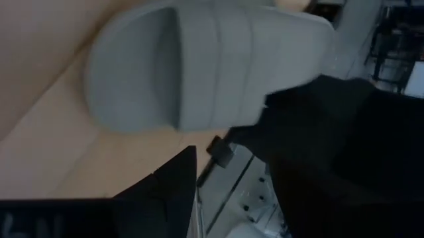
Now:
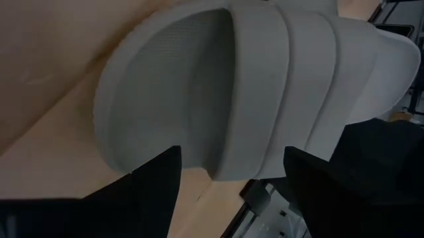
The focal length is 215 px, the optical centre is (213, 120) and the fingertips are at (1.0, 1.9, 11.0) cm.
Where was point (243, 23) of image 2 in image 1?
[184, 19]
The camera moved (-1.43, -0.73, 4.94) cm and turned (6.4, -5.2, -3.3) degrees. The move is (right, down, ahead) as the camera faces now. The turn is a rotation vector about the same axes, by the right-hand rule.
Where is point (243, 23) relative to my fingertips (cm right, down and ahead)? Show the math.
Match in image 1: (184, 19)
Lens distortion: small
Without the rotation = (184, 19) rotated by (-6.4, 5.2, 3.3) degrees = (209, 47)
Shift in x = 209 - 243 = -34 px
Pixels from centre = 209 - 213 = -4 px
Depth = (focal length * move right - pixels from centre * move ahead) / shift = (215 * (-1.43) - (-4) * 4.94) / (-34) = (-307.45 - (-19.76)) / (-34) = -287.69 / (-34) = 8.5 cm
Right of the camera = (x - centre x) * depth / focal length = (243 - 213) * 8.5 / 215 = 1.2 cm
Down from the camera = (y - centre y) * depth / focal length = (23 - 120) * 8.5 / 215 = -3.8 cm
Offset = (right, down, depth) - fingertips = (1.2, -3.8, 8.5) - (1.0, 1.9, 11.0) = (0.2, -5.7, -2.5) cm
Is that point where the fingertips would close? no
